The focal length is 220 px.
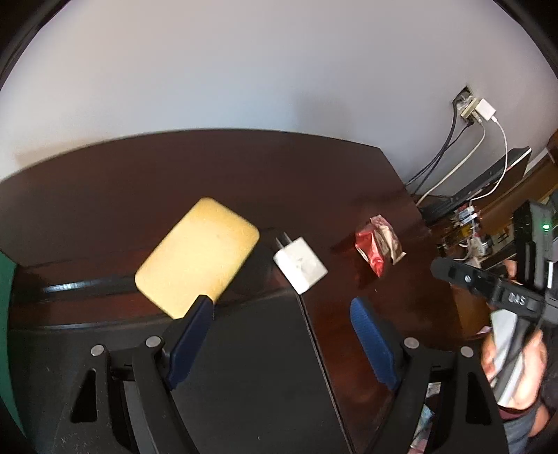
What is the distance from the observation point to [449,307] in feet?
1.05

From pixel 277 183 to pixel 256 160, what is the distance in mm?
50

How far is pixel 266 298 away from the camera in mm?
219

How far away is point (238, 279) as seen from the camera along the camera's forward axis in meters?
0.22

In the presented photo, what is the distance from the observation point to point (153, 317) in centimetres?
17.0

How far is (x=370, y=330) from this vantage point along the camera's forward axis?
0.277 feet

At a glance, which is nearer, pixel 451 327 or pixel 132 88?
pixel 132 88

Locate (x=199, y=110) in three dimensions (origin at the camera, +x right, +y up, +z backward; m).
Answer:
(-0.121, 0.194, -0.264)

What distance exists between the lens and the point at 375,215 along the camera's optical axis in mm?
341

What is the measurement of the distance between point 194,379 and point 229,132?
13.41 inches

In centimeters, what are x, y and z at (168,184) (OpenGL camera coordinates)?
(-14.0, 6.9, -23.7)

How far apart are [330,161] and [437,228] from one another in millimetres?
790

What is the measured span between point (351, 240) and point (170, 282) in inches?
9.32

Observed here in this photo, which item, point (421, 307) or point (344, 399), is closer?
point (344, 399)

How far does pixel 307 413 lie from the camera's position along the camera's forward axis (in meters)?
0.17

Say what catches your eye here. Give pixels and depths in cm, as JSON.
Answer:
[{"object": "dark wood table", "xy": [209, 167], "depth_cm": 26.9}, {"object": "black container", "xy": [250, 366], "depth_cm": 18.2}, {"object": "yellow sponge", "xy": [197, 257], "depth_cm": 17.8}, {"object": "white charger plug", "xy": [300, 264], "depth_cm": 22.5}]

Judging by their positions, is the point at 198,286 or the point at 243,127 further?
the point at 243,127

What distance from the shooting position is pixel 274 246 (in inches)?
9.83
